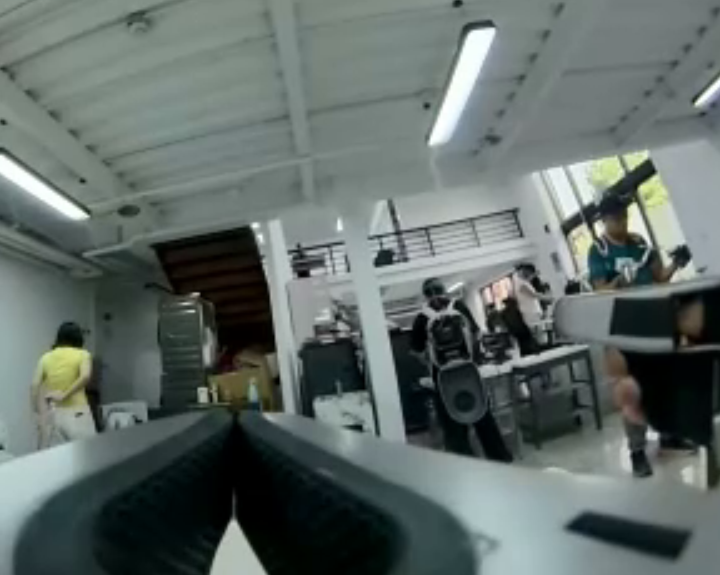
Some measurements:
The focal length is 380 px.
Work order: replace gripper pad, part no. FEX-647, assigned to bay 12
> Does the gap between the lens and the surface at <398, 133> exceed 250 cm? Answer yes or no.
yes
> Give the range difference of the surface at <163, 208> relative to the surface at <358, 41>. (in centimeters)
157 cm
> Estimate the camera's range to the surface at <226, 113>. (in centimeters)
243 cm
> Judging by depth only, is the hall at pixel <66, 376> nearer to the viewer than the surface at <121, 231>? Answer yes or no.
yes
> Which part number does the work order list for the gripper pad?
FEX-647
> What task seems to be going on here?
People seem to be working around tables, some with gear on, but the exact task isn't clear.
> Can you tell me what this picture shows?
A tilted view past dark gripper fingers shows a bright white workshop-like room with several people, tables, a staircase and a railed upper level.
